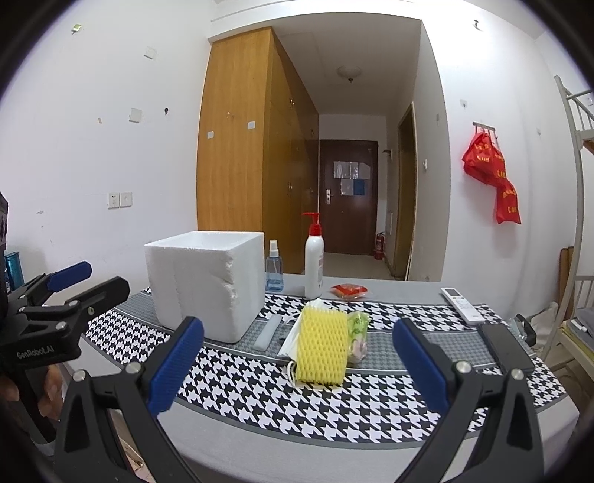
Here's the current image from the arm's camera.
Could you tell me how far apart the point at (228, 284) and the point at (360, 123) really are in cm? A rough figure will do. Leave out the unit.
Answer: 413
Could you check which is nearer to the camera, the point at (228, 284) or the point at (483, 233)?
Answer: point at (228, 284)
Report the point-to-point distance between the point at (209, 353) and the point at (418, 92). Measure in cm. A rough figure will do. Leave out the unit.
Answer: 236
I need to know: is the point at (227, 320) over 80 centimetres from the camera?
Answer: No
